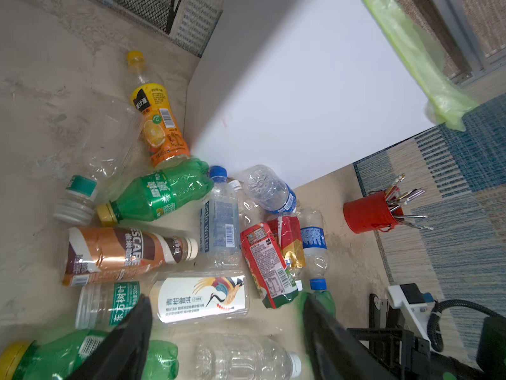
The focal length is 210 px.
Question: If this picture were rotated 90 degrees counterclockwise, which of the green bottle at (157, 193) or the blue cap at (318, 282) would be further left?
Answer: the green bottle

Question: Suppose the picture is shown in a mirror. Does the green bottle at (157, 193) then appear on the left?
Answer: no

Question: Towing the green bottle at (157, 193) and the blue cap at (318, 282) away from the lens together, is the blue cap at (318, 282) the trailing one?
Answer: no

Question: The arm sets a ruler down so it separates the blue cap at (318, 282) from the green bottle at (157, 193). Which side of the ruler is the green bottle at (157, 193) on in the image, left or right?
Answer: left

Question: If pixels are streamed from the bottom row upward, does the blue cap at (318, 282) arrive before the white cap at (297, 366)?
Answer: no

